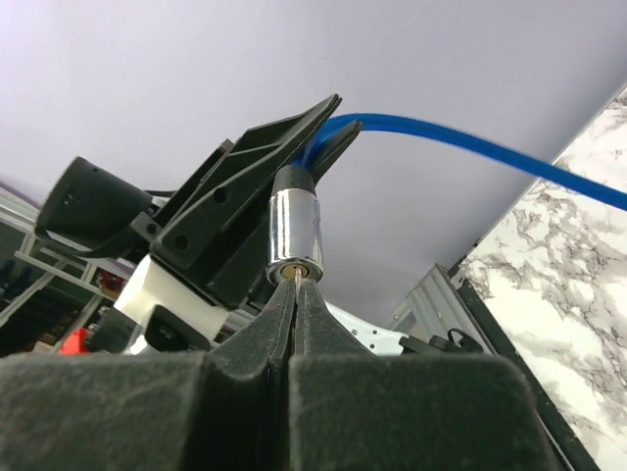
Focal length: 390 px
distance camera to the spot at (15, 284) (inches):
106.8
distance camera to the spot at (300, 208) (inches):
6.4
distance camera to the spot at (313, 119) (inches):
7.8
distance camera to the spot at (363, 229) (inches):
28.2
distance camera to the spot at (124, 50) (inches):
22.2
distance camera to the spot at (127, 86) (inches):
23.1
